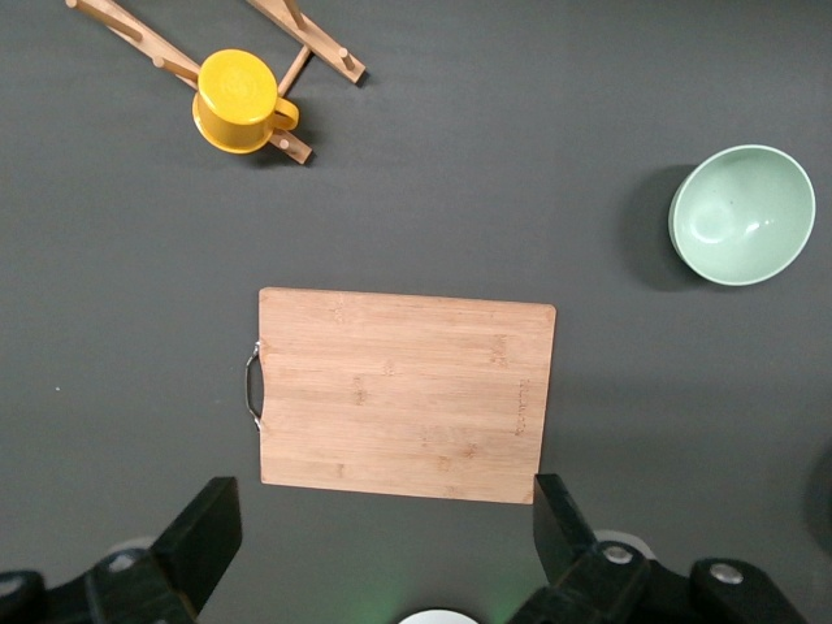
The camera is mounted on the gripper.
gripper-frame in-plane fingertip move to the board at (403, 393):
left by 0.9 centimeters, then down by 6.1 centimeters
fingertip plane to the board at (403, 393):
41.2 centimeters
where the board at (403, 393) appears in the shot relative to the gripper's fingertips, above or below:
above
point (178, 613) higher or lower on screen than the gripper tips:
lower
